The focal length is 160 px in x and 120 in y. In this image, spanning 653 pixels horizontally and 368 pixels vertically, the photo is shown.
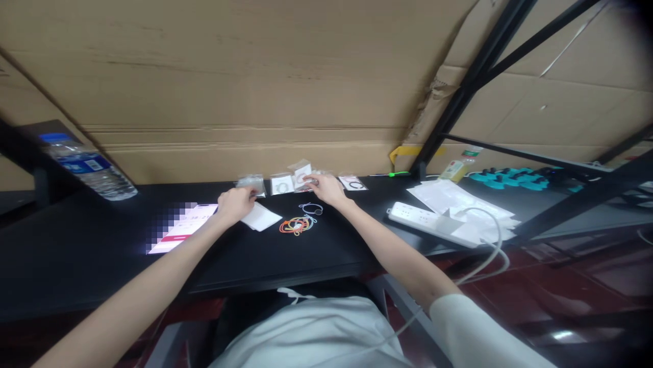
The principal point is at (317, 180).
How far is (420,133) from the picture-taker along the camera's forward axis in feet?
1.712

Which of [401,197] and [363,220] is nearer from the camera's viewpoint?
[363,220]

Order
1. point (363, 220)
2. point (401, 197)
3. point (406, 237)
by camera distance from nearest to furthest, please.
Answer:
1. point (363, 220)
2. point (406, 237)
3. point (401, 197)

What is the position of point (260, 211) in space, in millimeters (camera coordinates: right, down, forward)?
(-149, 106, 410)

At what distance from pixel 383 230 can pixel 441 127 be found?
52.0 centimetres

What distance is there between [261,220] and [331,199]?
183 millimetres

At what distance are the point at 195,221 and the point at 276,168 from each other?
28.5 cm

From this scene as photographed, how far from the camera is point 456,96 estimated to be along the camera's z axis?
0.459 metres

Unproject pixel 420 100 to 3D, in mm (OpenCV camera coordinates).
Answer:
(318, -326, 487)

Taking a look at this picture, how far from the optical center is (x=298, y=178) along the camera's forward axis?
513 mm

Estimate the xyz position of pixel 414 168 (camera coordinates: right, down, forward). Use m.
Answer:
(0.391, -0.062, 0.635)

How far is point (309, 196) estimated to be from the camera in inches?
22.09

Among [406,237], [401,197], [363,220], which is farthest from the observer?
[401,197]

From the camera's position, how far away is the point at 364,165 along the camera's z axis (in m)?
0.606

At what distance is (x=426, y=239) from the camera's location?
36.6cm

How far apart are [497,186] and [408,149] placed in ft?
1.406

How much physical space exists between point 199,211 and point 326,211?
32.5cm

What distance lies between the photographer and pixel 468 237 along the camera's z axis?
1.131ft

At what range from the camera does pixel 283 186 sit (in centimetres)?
51.1

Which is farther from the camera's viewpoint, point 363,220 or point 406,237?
point 406,237

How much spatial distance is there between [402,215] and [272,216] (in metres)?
0.331

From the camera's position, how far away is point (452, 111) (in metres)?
0.488
